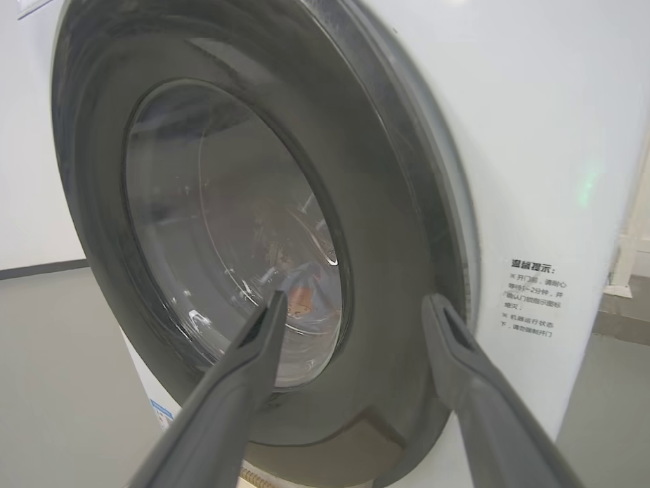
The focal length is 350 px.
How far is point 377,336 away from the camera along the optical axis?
0.204m

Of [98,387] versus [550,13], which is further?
[98,387]

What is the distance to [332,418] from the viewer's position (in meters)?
0.255

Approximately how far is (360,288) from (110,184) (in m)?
0.309

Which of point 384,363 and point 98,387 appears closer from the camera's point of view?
point 384,363

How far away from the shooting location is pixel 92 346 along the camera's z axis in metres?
0.959

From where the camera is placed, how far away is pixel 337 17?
0.491ft

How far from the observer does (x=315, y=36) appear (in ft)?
0.510

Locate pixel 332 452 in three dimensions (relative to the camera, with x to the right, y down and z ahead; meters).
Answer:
(0.006, 0.159, 0.261)

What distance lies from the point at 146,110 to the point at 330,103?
0.688ft

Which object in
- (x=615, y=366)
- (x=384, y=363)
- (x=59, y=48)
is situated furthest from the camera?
(x=615, y=366)

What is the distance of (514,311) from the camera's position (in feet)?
0.629

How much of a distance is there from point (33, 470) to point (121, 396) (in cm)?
18.8

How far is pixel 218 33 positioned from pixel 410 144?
129 mm

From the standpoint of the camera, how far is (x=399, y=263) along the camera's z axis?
0.576ft

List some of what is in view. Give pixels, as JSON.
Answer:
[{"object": "clothes", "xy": [306, 298]}]

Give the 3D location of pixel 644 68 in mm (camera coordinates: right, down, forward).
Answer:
(130, -72, 129)

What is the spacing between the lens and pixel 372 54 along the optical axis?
150 mm
